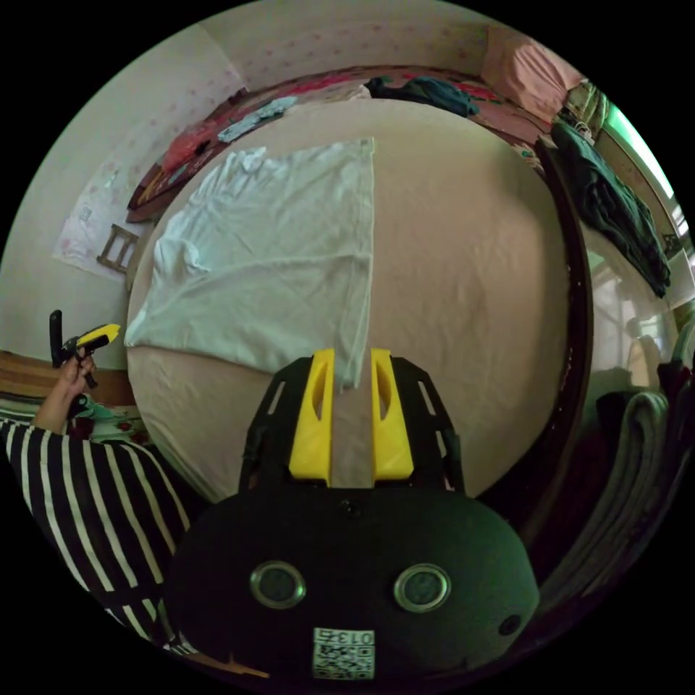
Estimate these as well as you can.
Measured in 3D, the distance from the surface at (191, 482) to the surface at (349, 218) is 54 centimetres.
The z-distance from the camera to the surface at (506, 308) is 20 centimetres.
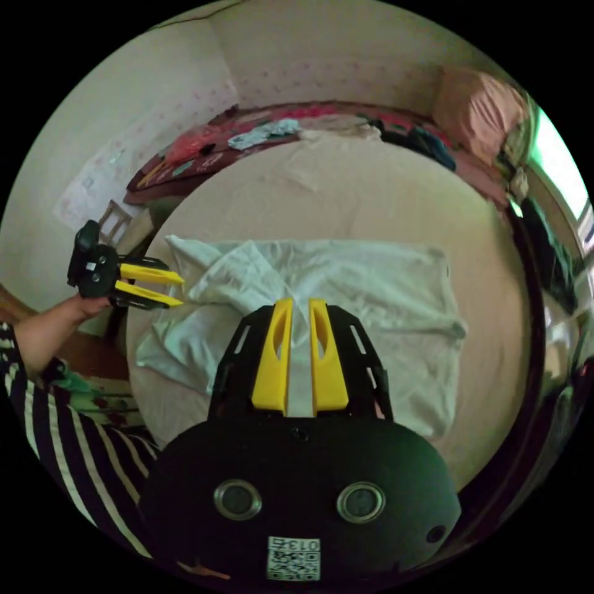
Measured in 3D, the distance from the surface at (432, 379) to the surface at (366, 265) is 21 centimetres.
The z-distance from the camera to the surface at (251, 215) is 36 centimetres.
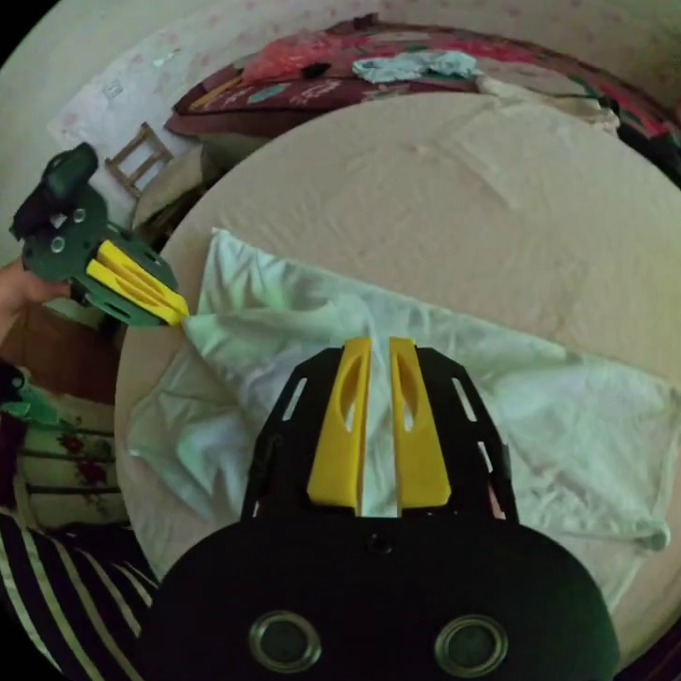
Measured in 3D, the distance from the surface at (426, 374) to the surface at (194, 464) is 26 centimetres.
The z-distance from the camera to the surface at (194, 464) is 23 centimetres.
